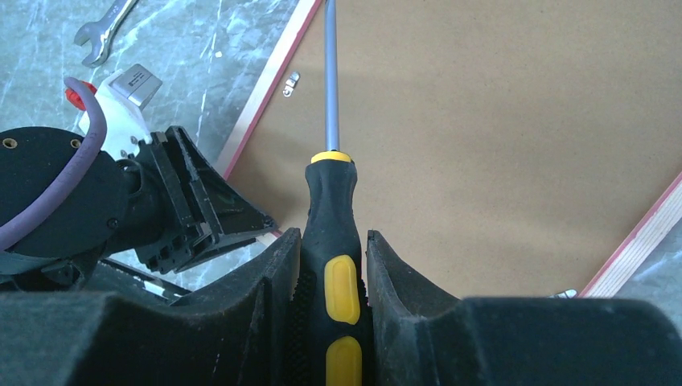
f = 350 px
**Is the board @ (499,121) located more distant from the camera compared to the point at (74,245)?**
yes

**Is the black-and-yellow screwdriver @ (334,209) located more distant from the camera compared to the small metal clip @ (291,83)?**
no

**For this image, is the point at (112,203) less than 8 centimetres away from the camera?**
no

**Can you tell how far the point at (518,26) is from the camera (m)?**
0.264 metres

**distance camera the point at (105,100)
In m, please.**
0.255 metres

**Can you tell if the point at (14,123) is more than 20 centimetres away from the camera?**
yes

